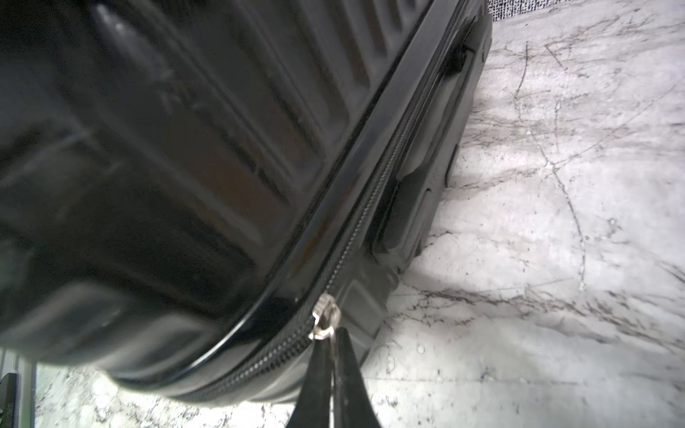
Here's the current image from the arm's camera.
The spot at (x=305, y=361) and the spot at (x=463, y=297): which is further from the camera? The spot at (x=463, y=297)
The spot at (x=463, y=297) from the spot at (x=564, y=193), distance? About 103 millimetres
For the log: distance between the spot at (x=592, y=54) and the spot at (x=356, y=339)? About 335 millimetres
